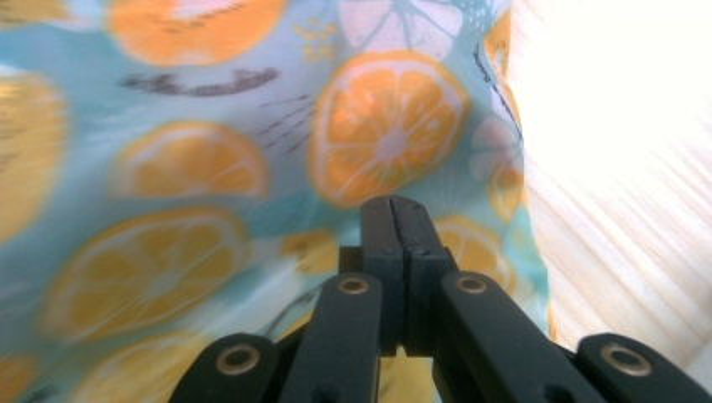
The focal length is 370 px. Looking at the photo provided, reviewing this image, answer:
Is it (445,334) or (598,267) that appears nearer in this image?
(445,334)

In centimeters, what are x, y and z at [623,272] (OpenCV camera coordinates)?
(11.0, 3.0, 14.9)

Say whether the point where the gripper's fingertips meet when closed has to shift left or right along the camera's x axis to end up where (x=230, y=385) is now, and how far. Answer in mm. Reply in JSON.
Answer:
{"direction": "left", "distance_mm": 26}

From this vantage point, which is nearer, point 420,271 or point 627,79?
point 420,271

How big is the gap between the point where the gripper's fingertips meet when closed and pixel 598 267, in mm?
100

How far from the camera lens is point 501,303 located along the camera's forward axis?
0.206 feet

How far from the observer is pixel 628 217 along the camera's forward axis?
6.20 inches

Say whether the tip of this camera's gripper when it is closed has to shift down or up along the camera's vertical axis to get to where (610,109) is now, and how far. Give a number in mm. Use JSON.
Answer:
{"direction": "up", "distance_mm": 50}

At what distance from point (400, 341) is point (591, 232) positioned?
0.393 feet

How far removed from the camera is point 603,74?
18.0 centimetres

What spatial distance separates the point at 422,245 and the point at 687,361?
13.8 cm

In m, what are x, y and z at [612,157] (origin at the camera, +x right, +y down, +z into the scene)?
(0.118, -0.020, 0.166)

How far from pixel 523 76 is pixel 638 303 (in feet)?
0.363

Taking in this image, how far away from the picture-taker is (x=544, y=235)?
15.2cm

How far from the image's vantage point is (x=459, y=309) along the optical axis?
61mm

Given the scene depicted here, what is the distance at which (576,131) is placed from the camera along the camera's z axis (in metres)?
0.168

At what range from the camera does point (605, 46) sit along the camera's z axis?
0.186 metres

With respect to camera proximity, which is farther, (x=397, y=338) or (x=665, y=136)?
(x=665, y=136)

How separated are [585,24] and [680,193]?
0.318ft

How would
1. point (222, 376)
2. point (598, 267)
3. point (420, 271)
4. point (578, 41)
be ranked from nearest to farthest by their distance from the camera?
1. point (222, 376)
2. point (420, 271)
3. point (598, 267)
4. point (578, 41)

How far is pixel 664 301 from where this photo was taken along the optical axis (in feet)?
0.480

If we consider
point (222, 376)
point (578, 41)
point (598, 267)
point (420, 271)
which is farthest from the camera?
point (578, 41)

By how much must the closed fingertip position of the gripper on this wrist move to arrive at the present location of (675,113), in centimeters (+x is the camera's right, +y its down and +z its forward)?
(14.8, -4.9, 6.4)

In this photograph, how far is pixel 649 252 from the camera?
0.153 meters

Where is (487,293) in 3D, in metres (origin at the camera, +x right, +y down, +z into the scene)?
(0.024, 0.017, 0.066)

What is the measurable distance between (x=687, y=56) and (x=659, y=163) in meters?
0.070

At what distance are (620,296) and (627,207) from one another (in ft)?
0.132
